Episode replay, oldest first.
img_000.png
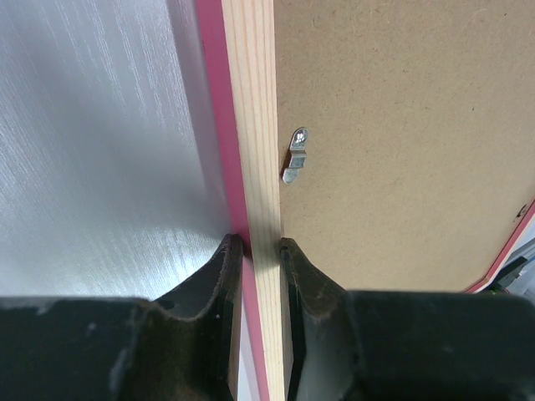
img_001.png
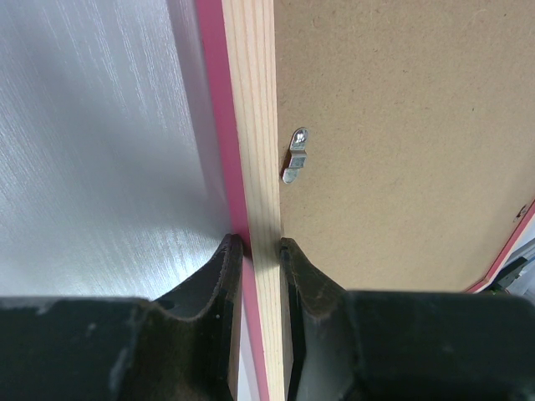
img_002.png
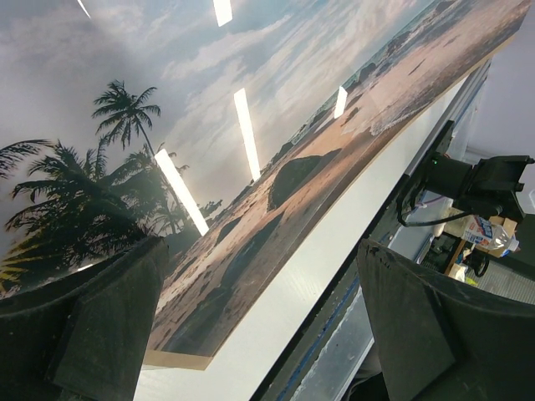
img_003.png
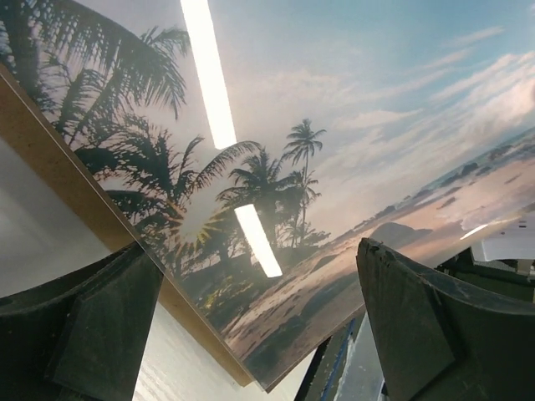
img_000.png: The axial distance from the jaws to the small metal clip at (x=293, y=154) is 15 millimetres.
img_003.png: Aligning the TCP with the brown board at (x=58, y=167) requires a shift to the left.
